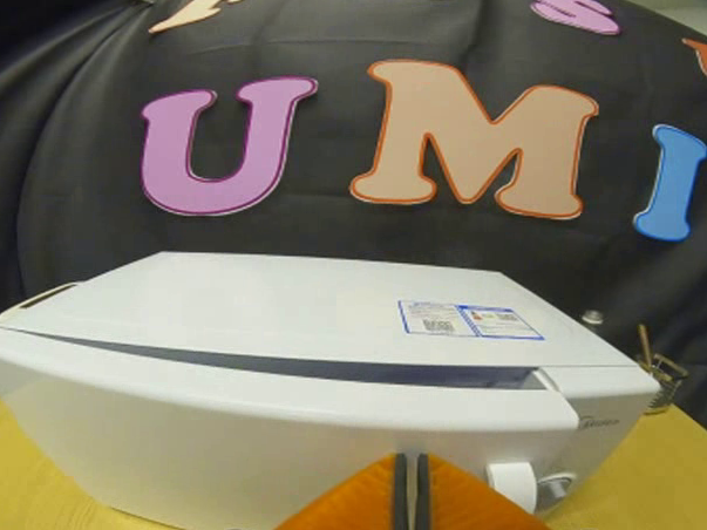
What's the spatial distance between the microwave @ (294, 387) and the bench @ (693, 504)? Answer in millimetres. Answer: 502mm
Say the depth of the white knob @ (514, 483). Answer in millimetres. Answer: 118mm
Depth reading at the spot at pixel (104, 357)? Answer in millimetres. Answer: 141mm
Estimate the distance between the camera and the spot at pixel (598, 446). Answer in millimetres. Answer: 160mm
